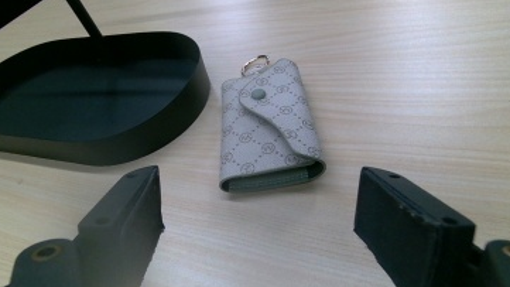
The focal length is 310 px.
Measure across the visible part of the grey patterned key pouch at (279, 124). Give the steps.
True size: about 6.2 cm
Edges: (222, 124), (312, 124)
Apparent size = 312 - 222 = 90 px
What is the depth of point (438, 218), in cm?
6.7
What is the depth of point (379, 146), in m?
0.197
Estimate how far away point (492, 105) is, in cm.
19.6
